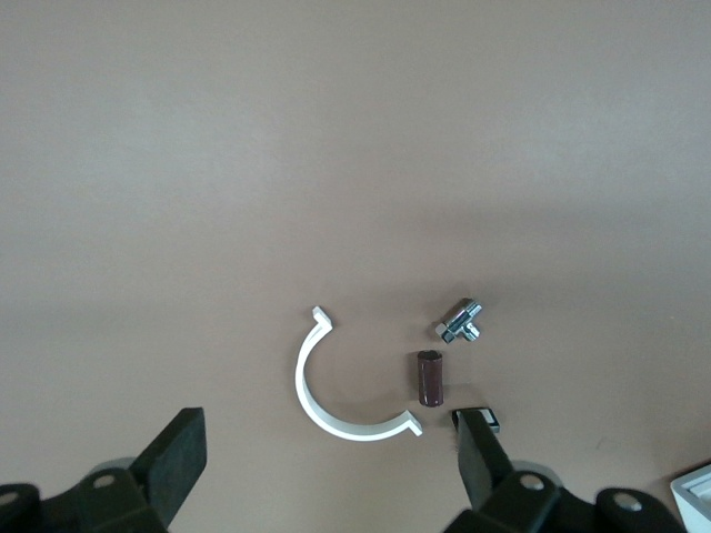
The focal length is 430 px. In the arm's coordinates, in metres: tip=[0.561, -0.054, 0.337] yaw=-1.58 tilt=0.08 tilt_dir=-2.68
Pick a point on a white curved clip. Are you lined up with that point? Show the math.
White curved clip: at (351, 432)
Going straight down, the gripper lands at: (339, 277)
Error right in the image ~ 0.010 m
Error up in the image ~ -0.190 m
Image right, in the arm's axes = (cos(yaw), sin(yaw)) = (cos(-1.58), sin(-1.58)) = (-0.009, -1.000)
Image up, in the arm's axes = (-sin(yaw), cos(yaw)) = (1.000, -0.009)
Move = error right * image right + error up * image up = 0.010 * (-0.009, -1.000) + (-0.190) * (1.000, -0.009) = (-0.190, -0.008) m
Target = tip + move = (0.561, -0.054) + (-0.190, -0.008) = (0.371, -0.062) m
Distance to move = sqrt((-0.190)**2 + (-0.008)**2) = 0.190 m
Lined up (within 0.02 m)? 0.190 >= 0.02, so no
